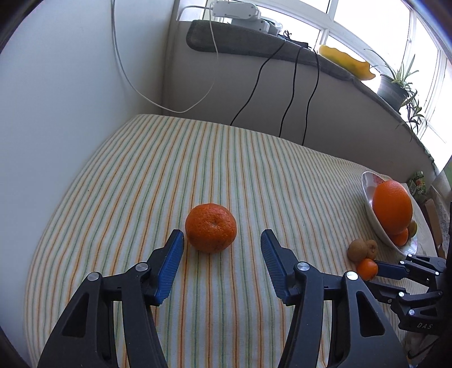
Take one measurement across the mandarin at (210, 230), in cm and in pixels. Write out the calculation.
Actual span ≈ 3.8 cm
Endpoints: (207, 203), (214, 253)
Span in pixels = sqrt((214 - 207)^2 + (253 - 203)^2) = 50 px
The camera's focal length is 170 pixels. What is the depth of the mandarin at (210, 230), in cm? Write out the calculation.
Depth = focal length * actual span / span in pixels = 170 * 3.8 / 50 = 12.9 cm
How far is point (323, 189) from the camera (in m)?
0.221
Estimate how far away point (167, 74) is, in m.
0.349
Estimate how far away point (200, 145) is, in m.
0.228
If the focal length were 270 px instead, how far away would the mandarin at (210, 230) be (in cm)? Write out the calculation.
Depth = focal length * actual span / span in pixels = 270 * 3.8 / 50 = 20.5 cm
